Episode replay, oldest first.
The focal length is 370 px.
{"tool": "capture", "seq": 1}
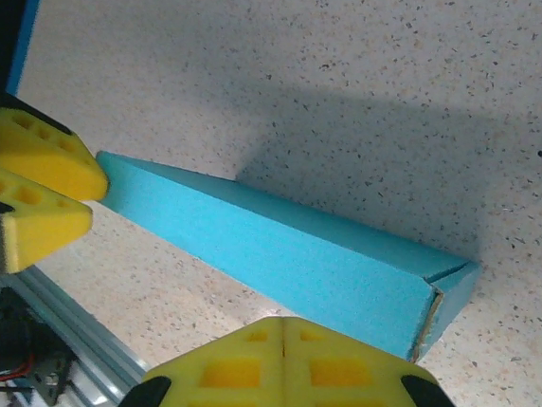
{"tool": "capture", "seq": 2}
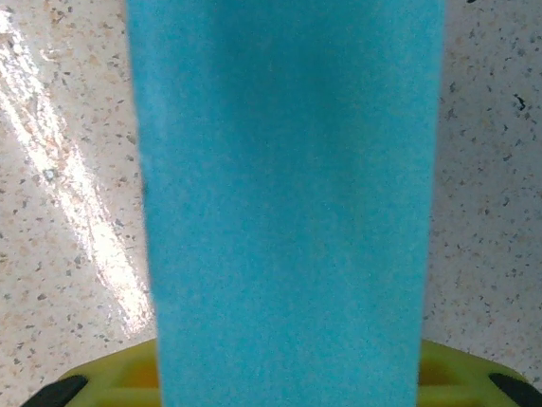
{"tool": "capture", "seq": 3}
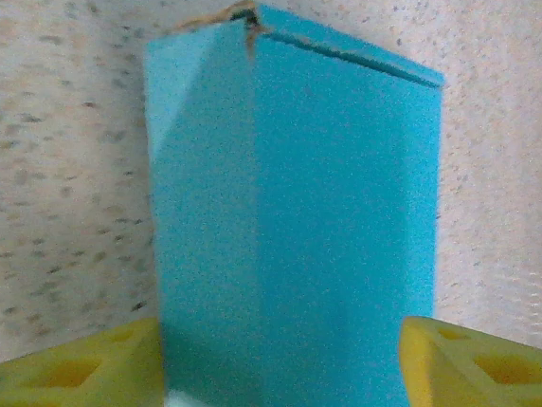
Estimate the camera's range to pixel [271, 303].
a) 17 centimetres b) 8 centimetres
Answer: b
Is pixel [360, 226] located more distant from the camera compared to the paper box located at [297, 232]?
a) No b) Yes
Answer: b
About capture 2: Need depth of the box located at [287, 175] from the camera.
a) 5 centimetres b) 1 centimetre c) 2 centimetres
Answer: a
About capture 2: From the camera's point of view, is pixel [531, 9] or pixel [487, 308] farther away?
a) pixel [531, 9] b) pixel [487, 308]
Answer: b
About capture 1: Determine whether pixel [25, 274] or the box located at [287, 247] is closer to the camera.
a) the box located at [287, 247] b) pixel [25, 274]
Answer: a
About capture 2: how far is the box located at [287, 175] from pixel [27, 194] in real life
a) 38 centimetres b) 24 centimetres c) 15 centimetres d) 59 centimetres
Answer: c
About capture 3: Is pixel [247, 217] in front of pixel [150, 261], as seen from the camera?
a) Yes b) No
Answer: a
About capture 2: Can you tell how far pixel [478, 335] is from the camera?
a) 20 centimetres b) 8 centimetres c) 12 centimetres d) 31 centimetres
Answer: a
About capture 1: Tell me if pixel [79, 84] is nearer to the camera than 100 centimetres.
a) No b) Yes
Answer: b
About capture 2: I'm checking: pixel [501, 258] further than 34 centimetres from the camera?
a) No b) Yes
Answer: a
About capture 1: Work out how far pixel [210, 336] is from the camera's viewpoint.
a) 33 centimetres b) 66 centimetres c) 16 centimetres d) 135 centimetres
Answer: a
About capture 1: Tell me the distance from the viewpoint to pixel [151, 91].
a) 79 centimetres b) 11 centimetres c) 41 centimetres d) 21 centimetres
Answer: c
